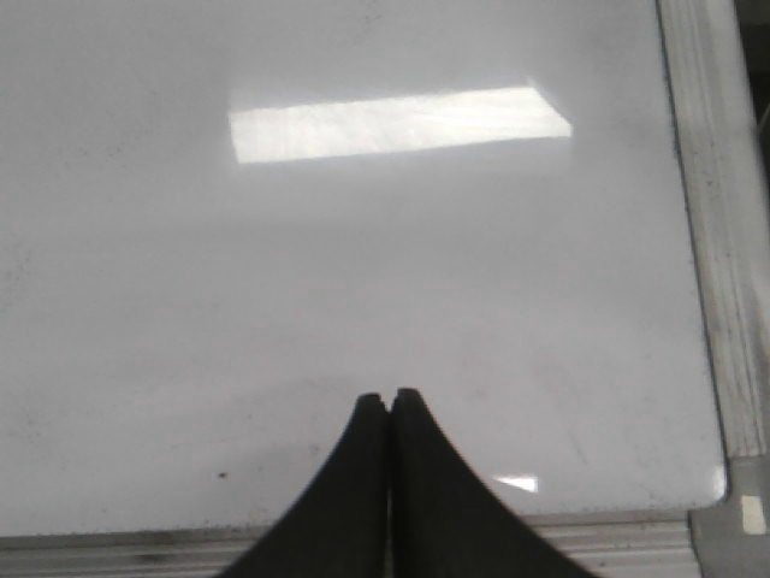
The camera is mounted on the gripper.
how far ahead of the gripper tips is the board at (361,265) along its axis 5.5 cm
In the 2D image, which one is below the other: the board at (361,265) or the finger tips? the finger tips
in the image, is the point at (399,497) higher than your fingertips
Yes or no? no
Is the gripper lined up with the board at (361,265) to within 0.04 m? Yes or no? yes
